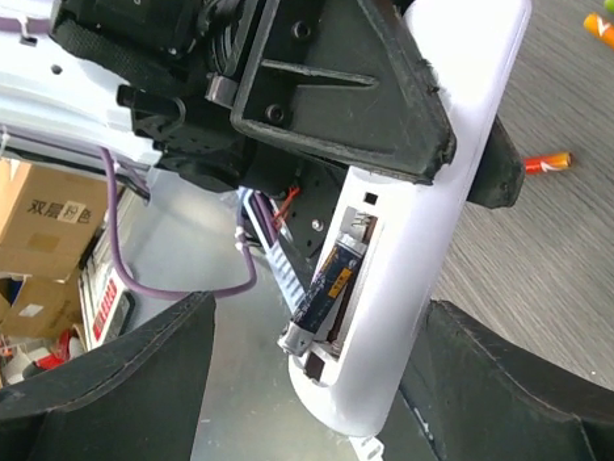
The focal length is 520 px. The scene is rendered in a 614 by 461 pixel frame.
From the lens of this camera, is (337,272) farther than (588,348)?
No

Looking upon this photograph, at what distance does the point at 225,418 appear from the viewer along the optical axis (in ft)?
1.749

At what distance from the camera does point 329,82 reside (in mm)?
164

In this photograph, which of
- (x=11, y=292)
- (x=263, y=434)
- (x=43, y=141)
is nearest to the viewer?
(x=263, y=434)

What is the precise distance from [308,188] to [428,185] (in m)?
0.353

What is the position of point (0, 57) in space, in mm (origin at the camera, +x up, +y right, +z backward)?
(95, -168, -289)

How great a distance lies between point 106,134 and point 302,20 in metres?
0.253

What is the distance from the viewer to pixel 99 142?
0.396 metres

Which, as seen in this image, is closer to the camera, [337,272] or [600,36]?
[337,272]

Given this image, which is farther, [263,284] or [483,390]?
[263,284]

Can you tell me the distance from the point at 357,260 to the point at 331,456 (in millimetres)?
308

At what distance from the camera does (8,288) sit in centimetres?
293.4

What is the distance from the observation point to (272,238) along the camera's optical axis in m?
0.530

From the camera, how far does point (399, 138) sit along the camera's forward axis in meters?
0.137

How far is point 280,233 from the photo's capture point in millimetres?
517

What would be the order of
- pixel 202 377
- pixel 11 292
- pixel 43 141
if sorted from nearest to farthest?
pixel 202 377 → pixel 43 141 → pixel 11 292

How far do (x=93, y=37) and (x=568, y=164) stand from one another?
0.874 feet

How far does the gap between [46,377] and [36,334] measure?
3523 mm

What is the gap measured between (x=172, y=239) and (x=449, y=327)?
62.1 cm

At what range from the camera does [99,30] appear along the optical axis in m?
0.239

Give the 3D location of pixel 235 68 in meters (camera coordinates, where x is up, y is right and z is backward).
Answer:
(0.059, -0.026, -0.189)

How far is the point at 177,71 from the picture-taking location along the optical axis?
27.7 centimetres

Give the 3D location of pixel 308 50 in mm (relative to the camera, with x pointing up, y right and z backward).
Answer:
(63, 1, -181)
